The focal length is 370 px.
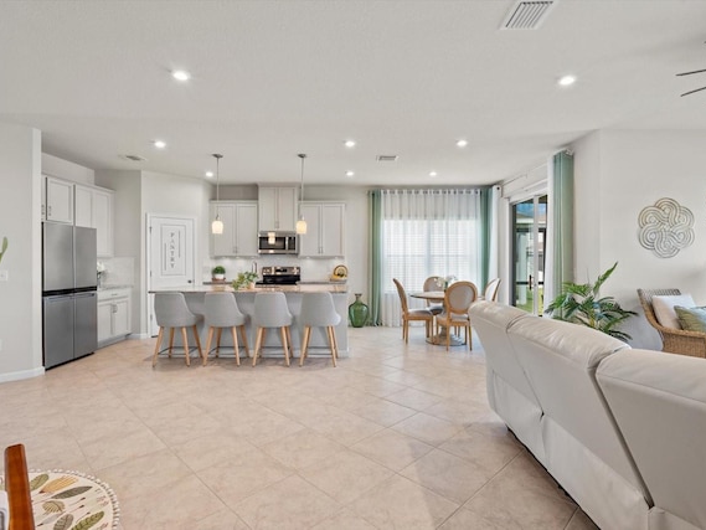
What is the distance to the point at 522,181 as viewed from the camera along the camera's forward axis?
246 inches

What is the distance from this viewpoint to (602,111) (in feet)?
12.3

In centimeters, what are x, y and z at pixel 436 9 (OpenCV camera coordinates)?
(51, -155, 226)

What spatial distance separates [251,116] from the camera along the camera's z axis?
394 cm

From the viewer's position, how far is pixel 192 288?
5.18m

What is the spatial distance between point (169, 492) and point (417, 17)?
3.20 meters

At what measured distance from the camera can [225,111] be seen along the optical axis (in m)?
3.80

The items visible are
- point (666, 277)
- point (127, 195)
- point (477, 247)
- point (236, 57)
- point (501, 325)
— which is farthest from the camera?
point (477, 247)

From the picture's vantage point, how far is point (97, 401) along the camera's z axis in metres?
3.47

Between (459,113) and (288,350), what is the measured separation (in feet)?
11.5

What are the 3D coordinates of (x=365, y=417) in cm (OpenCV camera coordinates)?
(11, 127, 310)

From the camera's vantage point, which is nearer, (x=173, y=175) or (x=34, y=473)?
(x=34, y=473)

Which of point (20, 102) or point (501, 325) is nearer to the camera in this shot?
point (501, 325)

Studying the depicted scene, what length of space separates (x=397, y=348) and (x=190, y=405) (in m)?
3.06

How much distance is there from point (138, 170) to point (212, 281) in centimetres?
228

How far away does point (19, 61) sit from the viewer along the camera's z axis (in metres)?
2.86

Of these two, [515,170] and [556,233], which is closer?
[556,233]

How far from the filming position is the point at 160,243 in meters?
6.38

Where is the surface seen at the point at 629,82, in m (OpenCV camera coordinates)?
(2.37, -1.56, 3.18)

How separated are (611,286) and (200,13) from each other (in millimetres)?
4730

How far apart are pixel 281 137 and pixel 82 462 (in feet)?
12.1

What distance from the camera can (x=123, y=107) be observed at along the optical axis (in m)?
3.70

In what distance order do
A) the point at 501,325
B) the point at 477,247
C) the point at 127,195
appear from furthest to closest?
1. the point at 477,247
2. the point at 127,195
3. the point at 501,325
